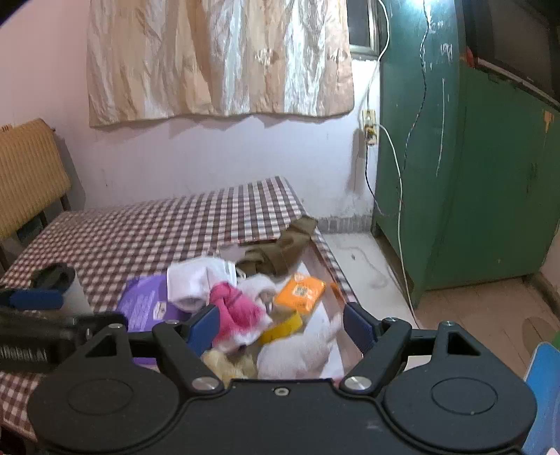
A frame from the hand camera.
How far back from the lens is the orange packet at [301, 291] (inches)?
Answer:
14.3
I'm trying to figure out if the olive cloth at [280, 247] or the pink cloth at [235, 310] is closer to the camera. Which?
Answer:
pink cloth
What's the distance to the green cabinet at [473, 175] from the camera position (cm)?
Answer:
60.2
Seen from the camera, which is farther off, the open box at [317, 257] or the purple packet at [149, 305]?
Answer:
open box
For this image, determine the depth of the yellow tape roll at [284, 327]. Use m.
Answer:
0.303
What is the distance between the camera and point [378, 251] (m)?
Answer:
1.236
